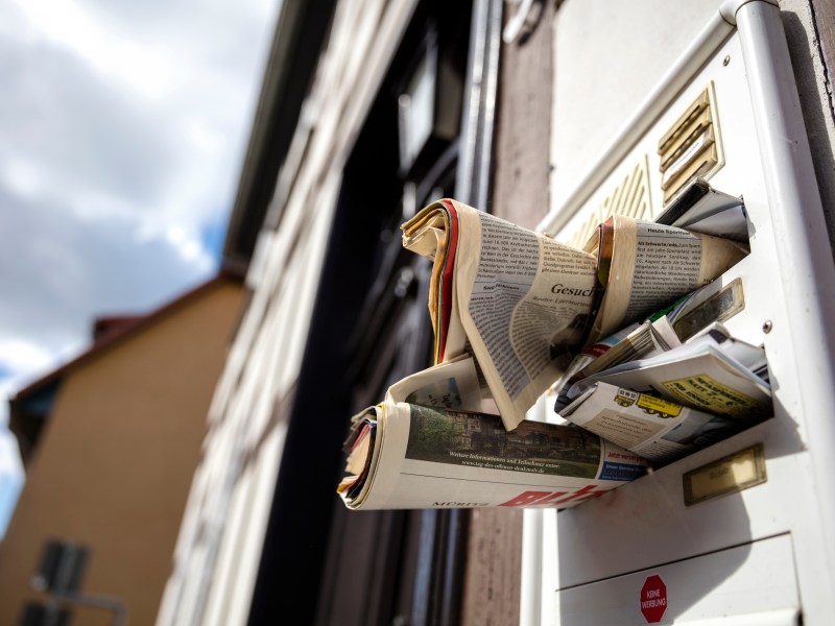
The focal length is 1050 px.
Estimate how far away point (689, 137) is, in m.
0.876
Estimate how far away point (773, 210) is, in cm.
74.5
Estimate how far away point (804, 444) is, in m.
0.676
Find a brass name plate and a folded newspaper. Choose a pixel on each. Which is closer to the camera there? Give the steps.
Brass name plate: pixel (725, 475), depth ≈ 73.5 cm
Folded newspaper: pixel (547, 290), depth ≈ 83.7 cm
Depths: 73.5 < 83.7
Closer: brass name plate
